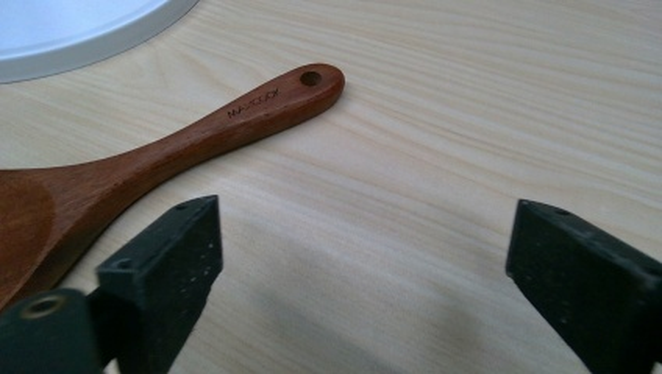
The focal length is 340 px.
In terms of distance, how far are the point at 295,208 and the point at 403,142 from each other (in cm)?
5.7

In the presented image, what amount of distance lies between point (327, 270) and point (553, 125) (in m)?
0.129

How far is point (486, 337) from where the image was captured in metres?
0.109

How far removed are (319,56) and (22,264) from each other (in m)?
0.151

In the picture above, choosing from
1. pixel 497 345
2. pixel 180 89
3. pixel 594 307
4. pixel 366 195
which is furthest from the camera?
pixel 180 89

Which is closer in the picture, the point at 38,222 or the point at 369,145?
the point at 38,222

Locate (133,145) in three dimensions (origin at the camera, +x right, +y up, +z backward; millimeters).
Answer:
(-86, 18, -147)

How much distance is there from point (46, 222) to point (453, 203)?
145 millimetres

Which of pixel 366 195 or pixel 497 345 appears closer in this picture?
pixel 497 345

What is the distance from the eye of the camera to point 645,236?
13.0 centimetres

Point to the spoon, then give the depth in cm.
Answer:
(156, 156), 12.8 cm

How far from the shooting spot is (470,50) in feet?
0.621

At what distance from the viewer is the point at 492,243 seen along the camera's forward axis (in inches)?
4.98

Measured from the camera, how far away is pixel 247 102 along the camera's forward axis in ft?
0.472

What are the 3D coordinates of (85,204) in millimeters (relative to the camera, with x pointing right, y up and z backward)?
(-84, -6, -115)

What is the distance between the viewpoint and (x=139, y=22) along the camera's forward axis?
179mm

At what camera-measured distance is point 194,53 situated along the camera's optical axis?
0.595 feet

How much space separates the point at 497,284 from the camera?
11.8cm
